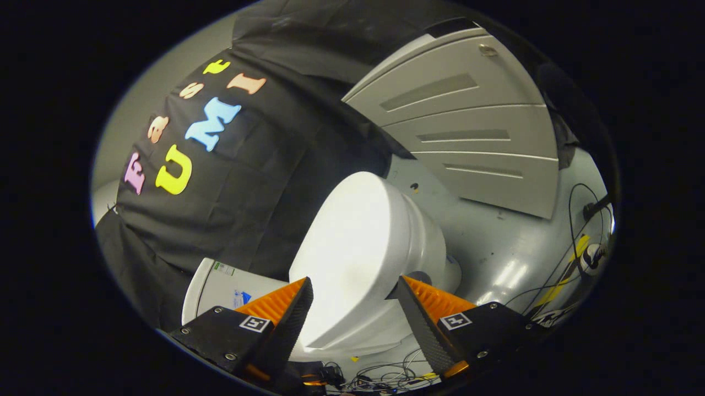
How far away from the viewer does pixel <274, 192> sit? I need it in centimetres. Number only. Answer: 86.6
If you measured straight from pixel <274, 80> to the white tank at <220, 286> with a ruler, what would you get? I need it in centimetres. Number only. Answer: 121.5
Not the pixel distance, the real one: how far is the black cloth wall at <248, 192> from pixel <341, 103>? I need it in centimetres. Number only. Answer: 75.9
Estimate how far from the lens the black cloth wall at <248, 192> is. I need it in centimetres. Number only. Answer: 82.0
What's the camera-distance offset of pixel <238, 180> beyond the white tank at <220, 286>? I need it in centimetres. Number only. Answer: 50.0
